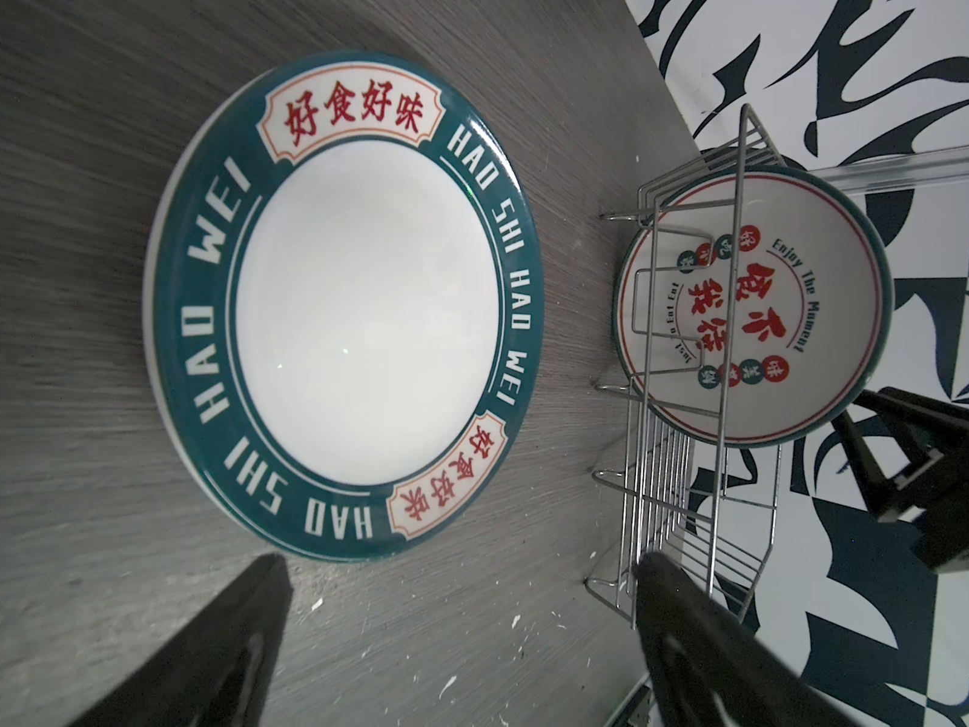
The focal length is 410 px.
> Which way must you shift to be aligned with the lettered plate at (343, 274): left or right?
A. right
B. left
B
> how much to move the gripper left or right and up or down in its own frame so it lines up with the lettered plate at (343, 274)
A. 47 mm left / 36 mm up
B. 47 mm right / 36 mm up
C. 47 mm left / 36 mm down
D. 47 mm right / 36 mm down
A
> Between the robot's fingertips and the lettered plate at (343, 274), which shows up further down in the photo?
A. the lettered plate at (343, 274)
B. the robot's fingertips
B
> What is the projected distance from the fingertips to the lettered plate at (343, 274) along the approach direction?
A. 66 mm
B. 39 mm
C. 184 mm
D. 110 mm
D
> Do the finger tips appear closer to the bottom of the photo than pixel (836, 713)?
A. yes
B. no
B
